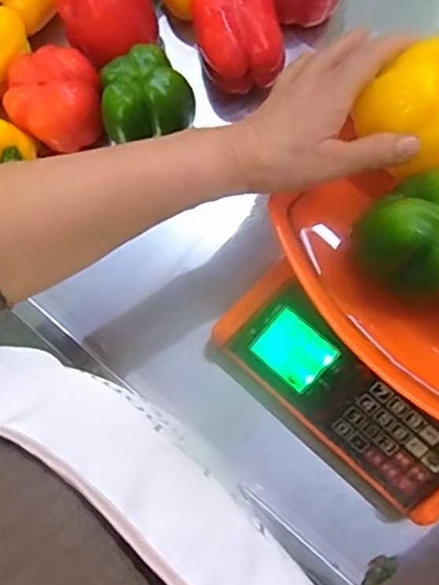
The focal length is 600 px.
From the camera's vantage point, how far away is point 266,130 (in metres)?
0.386

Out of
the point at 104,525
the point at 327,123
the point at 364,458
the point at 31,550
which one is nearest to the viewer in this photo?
the point at 31,550

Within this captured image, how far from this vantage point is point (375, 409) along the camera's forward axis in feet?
1.567

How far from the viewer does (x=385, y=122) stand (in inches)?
15.52

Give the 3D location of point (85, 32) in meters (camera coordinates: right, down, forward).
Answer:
(-0.121, -0.235, 0.537)

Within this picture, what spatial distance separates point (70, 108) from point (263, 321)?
0.245 metres

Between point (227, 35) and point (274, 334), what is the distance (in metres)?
0.266

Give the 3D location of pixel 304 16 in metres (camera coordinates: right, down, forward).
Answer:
(0.084, -0.275, 0.596)

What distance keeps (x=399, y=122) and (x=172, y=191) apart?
0.510 ft

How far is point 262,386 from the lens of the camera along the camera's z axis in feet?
1.706

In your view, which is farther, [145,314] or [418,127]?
[145,314]

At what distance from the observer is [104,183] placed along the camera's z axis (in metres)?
0.363

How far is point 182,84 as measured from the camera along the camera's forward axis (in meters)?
0.535

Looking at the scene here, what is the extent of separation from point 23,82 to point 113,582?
0.453 meters

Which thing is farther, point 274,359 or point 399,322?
point 274,359

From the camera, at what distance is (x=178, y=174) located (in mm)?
371

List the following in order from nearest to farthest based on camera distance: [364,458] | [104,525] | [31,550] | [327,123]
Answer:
1. [31,550]
2. [104,525]
3. [327,123]
4. [364,458]

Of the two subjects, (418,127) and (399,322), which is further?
(399,322)

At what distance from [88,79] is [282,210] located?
21.2cm

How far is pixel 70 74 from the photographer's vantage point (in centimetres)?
51.5

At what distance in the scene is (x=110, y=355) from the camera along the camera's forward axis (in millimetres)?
719

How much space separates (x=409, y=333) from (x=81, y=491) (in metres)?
0.302

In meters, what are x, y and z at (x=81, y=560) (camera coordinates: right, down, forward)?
(-0.043, 0.083, 0.185)
